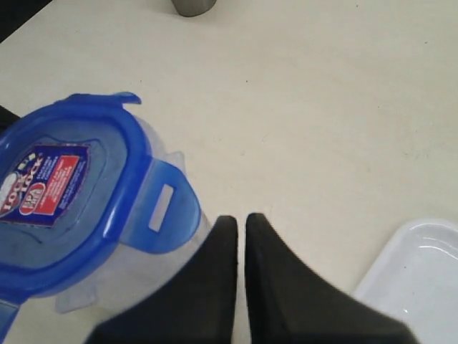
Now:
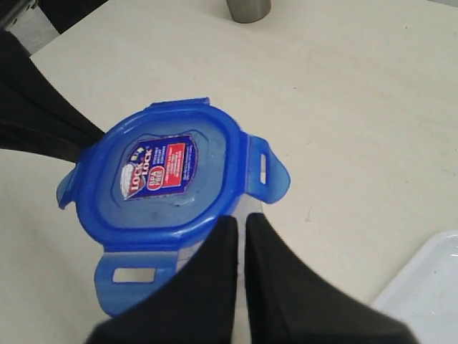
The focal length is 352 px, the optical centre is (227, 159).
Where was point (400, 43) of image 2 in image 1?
[351, 24]
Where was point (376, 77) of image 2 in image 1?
[329, 62]
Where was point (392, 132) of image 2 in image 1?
[349, 119]
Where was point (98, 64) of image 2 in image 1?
[36, 74]
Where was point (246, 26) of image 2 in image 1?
[192, 20]
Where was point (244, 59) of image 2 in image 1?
[192, 54]
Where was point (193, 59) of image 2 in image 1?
[138, 59]
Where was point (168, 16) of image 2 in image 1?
[110, 16]
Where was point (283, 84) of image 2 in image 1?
[233, 78]
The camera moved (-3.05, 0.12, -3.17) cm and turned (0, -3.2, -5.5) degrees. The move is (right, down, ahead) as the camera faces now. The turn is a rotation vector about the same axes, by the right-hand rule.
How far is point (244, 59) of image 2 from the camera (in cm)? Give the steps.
Match in image 1: (192, 54)
Lens distortion: small
With the camera's turn undone = (192, 54) rotated by (0, 3.2, 5.5) degrees = (222, 52)
Parallax in x = 222 − 244 = -22 px
Pixels from centre = 222 − 227 = -5 px
Depth = (focal length × move right − pixels from centre × move ahead) / parallax = (352 × (-3.05) − (-5) × (-3.17)) / (-22) = (-1073.6 − 15.85) / (-22) = -1089.45 / (-22) = 49.5 cm
